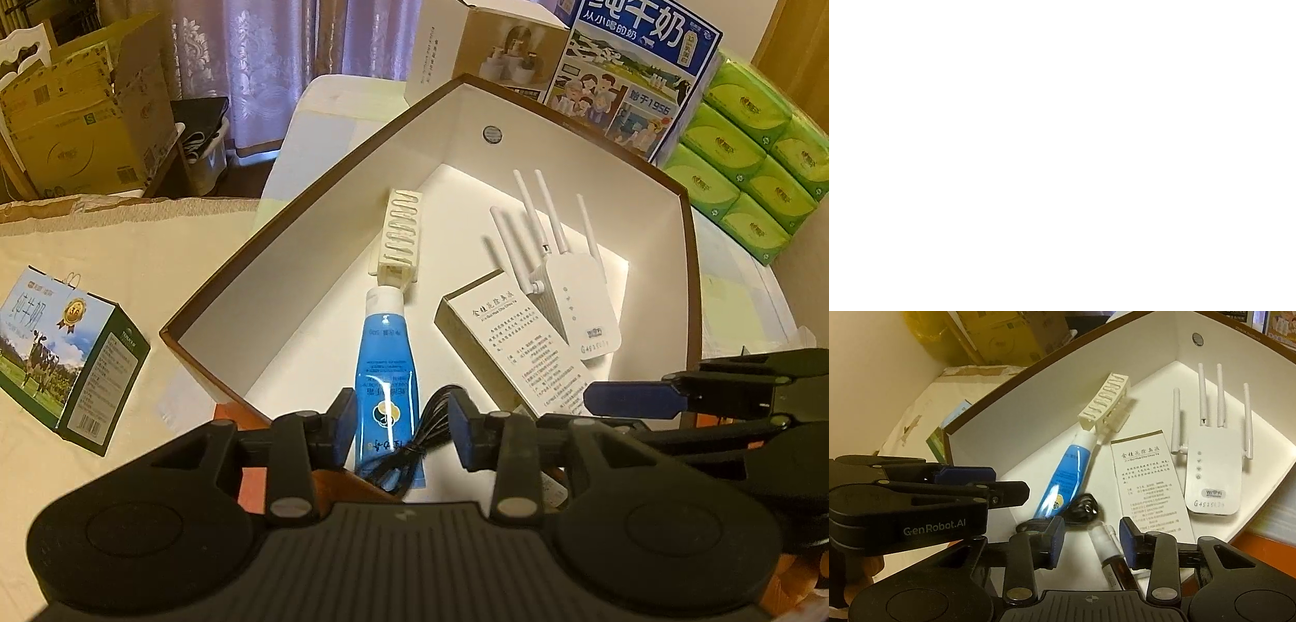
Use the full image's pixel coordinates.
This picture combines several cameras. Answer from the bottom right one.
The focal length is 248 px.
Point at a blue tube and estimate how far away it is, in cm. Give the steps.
Location: (1059, 479)
Edge pixels: (1050, 517), (1090, 430)
Apparent size = sqrt((1090 - 1050)**2 + (517 - 430)**2) = 96 px
True size ~ 11.1 cm
Depth = focal length * true size / apparent size = 248 * 11.1 / 96 = 28.7 cm
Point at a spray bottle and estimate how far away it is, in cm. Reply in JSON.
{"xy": [1109, 552], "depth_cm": 22.6}
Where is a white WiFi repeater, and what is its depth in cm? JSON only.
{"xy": [1213, 473], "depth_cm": 21.2}
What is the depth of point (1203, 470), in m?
0.216
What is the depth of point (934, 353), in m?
1.145
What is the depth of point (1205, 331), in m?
0.267
